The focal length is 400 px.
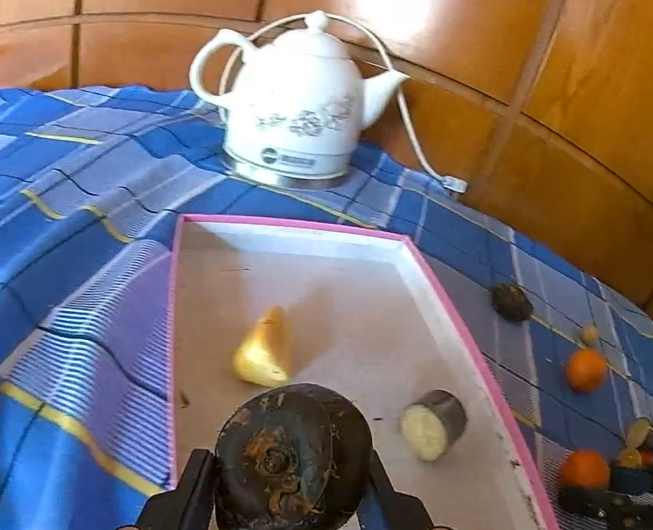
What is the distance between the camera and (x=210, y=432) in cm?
18.0

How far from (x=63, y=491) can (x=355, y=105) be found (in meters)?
0.413

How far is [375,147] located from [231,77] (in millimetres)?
248

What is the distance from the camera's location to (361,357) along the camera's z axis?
0.250 m

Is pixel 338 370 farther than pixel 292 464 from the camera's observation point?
Yes

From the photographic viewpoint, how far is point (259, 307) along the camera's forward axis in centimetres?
26.2

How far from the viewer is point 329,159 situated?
0.428m

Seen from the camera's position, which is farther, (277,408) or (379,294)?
(379,294)

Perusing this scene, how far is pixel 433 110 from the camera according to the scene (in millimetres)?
538

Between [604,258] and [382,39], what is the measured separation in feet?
1.533

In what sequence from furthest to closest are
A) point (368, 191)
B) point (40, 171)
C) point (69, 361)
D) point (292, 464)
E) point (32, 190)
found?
1. point (368, 191)
2. point (40, 171)
3. point (32, 190)
4. point (69, 361)
5. point (292, 464)

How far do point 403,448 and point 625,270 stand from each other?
581mm

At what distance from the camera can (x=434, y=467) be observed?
19.9cm

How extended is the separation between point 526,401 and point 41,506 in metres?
0.322

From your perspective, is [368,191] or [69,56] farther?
[69,56]

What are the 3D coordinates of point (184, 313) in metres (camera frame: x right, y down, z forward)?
(-0.087, 0.029, 0.238)

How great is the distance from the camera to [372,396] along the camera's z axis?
8.96 inches

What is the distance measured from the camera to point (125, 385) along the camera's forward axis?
0.606 ft

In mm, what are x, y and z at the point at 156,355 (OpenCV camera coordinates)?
(-96, 49, 209)

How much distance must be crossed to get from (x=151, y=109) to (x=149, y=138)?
0.176 meters

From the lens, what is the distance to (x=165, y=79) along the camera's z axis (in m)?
0.613

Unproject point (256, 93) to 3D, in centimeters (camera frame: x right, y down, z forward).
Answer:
(-6.5, -17.9, 38.5)

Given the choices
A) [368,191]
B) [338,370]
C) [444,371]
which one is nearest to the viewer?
[338,370]
